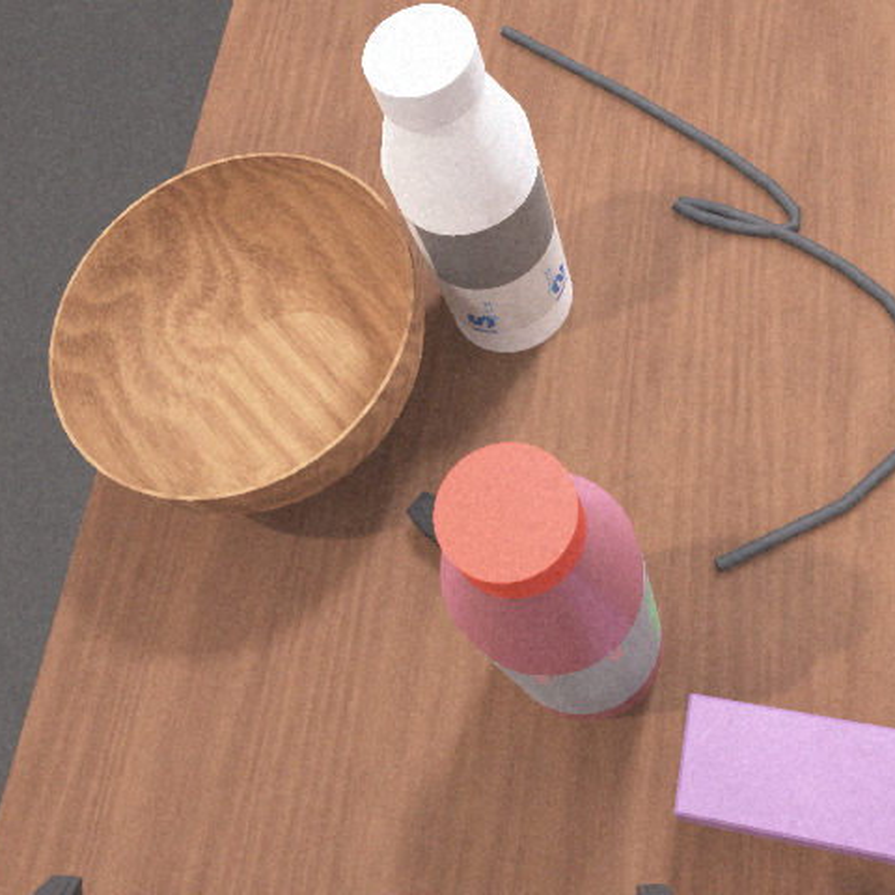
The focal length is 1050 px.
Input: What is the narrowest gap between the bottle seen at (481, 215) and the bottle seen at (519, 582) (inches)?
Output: 3in
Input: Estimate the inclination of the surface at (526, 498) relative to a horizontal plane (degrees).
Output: 0 deg
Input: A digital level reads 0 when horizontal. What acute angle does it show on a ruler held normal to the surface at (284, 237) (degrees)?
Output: 35 deg
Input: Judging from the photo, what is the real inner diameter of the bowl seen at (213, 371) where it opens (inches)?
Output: 5in
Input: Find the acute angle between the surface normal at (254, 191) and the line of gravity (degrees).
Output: 79 deg
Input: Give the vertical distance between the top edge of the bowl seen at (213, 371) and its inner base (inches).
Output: 2in
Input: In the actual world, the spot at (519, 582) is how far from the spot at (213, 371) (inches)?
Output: 9in
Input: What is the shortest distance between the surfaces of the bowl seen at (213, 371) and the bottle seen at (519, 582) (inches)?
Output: 2in
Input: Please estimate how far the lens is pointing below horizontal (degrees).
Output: 64 deg
